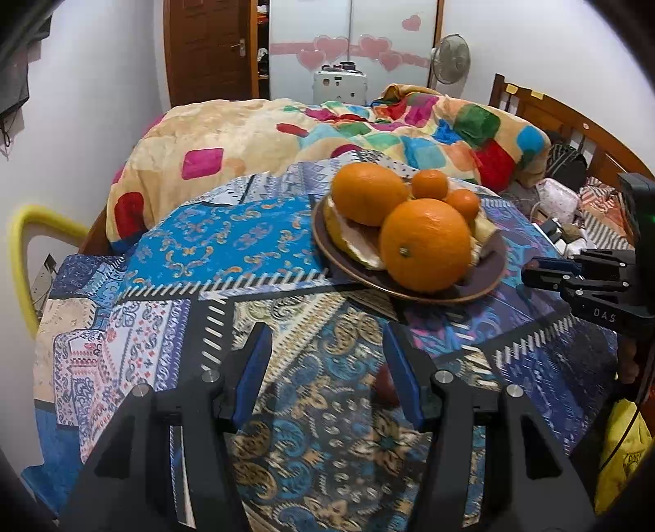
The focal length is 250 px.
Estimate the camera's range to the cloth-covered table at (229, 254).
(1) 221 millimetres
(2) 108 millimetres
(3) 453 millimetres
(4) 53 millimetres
1
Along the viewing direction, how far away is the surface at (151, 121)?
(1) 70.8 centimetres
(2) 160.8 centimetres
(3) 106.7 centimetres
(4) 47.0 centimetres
2
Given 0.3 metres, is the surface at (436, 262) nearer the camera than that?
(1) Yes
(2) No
1
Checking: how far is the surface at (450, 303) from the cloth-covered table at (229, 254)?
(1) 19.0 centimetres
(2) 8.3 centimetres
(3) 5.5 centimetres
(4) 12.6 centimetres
1
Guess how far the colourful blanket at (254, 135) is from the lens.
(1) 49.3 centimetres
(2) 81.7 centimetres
1
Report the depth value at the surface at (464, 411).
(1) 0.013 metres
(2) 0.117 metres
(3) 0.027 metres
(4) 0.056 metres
4
